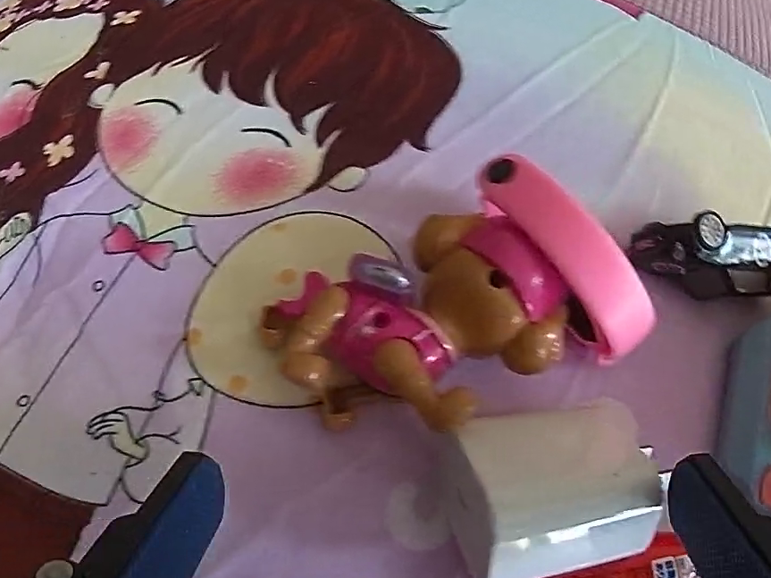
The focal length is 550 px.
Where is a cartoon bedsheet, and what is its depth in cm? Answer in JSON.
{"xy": [10, 256], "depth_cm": 14.5}
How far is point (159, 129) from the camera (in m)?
0.175
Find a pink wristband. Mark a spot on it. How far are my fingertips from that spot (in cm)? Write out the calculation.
Where the fingertips would meet: pixel (441, 448), depth: about 13.1 cm
Pink wristband: pixel (611, 292), depth: about 13.1 cm
Forward = object depth - fingertip depth = 13.1 - 13.1 = 0.0 cm
Right of the fingertips: about 4.2 cm
Down from the fingertips: about -3.8 cm
Distance = sqrt(forward^2 + right^2 + down^2) = sqrt(0.0^2 + 4.2^2 + (-3.8)^2) = 5.7 cm
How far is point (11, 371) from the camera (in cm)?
12.9
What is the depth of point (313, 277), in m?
0.148
